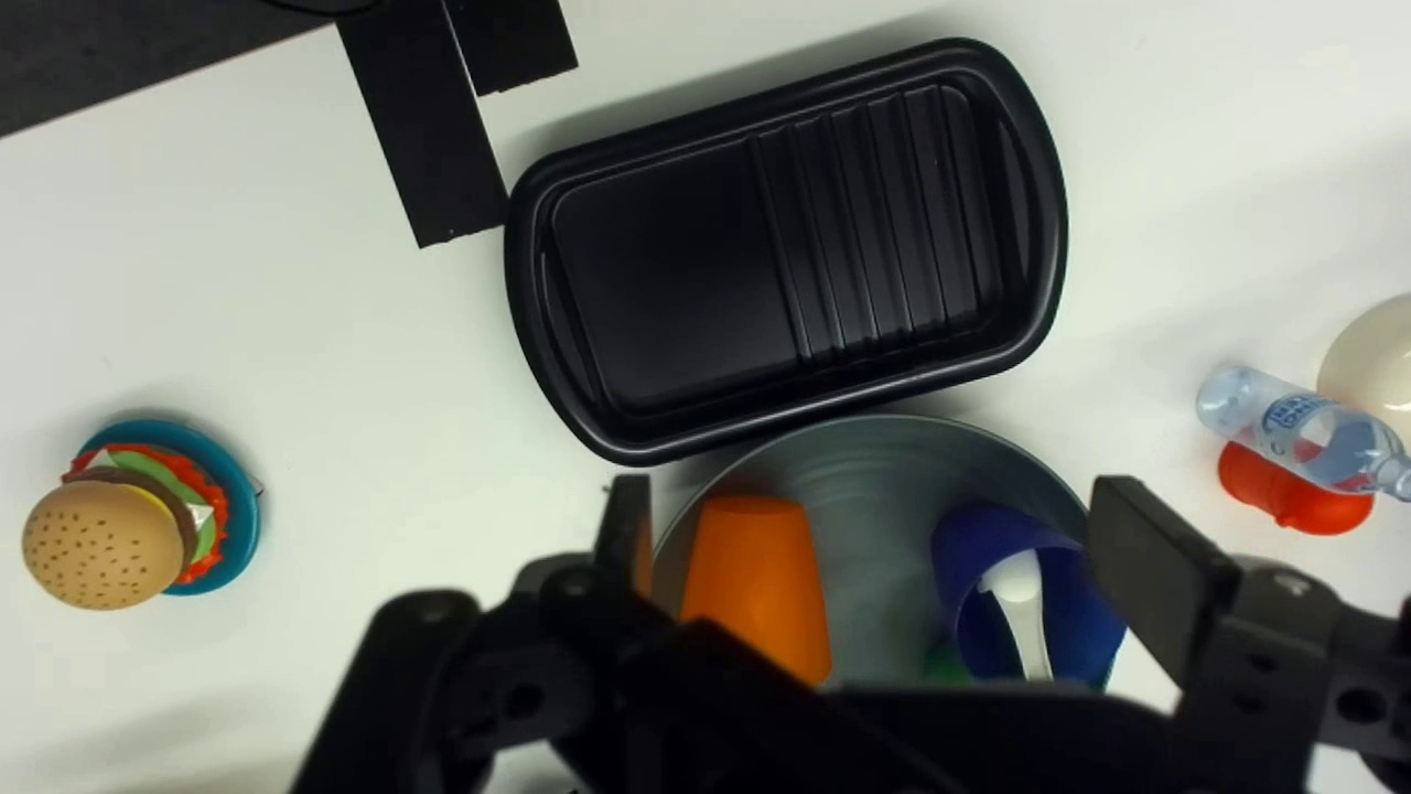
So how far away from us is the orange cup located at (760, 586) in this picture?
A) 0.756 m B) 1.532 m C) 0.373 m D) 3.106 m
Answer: C
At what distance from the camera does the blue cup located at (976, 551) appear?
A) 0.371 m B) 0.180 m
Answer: A
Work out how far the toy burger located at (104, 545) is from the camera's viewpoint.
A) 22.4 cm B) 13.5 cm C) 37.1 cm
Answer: C
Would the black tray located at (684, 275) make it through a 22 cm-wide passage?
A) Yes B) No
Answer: A
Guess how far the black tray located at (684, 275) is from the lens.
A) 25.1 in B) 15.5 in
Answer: B
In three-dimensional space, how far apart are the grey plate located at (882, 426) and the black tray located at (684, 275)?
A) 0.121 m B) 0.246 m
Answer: A
